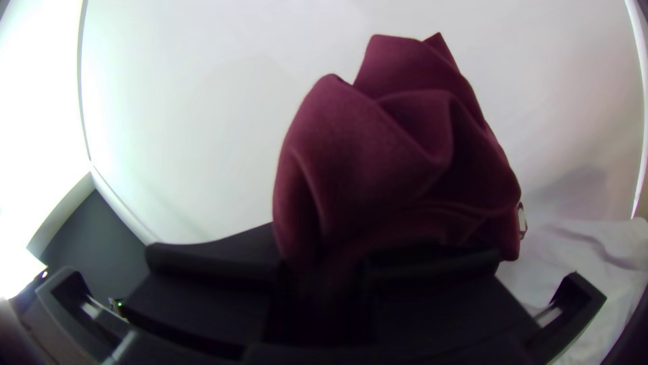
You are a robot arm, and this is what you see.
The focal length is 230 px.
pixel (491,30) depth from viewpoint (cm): 20.9
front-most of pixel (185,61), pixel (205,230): pixel (185,61)
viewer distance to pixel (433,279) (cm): 4.0
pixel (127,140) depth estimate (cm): 54.6
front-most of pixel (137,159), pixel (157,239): pixel (137,159)
